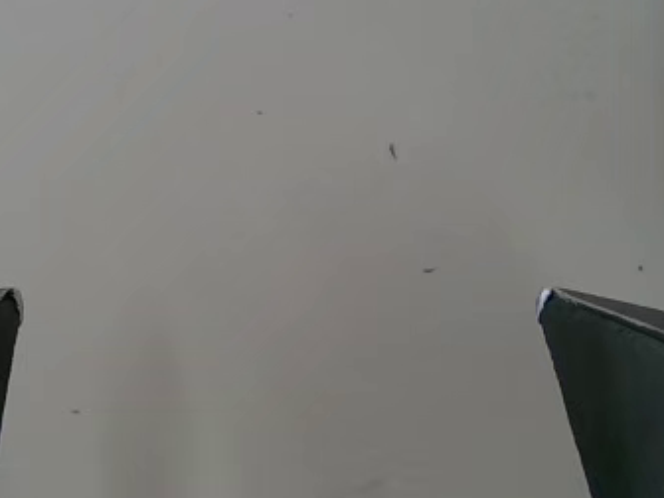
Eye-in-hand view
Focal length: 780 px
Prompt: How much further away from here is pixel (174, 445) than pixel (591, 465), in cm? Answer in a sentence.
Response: I'd say 6.9 centimetres.

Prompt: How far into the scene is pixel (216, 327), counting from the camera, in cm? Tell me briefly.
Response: Roughly 17.3 centimetres from the viewpoint.

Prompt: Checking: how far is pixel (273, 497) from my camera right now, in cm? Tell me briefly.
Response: Maybe 15.8 centimetres.

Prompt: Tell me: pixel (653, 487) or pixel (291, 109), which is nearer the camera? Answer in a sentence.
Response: Pixel (653, 487) is closest.

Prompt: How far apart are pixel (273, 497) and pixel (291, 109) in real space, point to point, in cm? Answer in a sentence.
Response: It's about 9.2 centimetres.

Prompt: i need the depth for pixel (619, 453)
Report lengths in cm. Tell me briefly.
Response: 8.9 centimetres.

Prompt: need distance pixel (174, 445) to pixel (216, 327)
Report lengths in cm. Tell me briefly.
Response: About 2.8 centimetres.

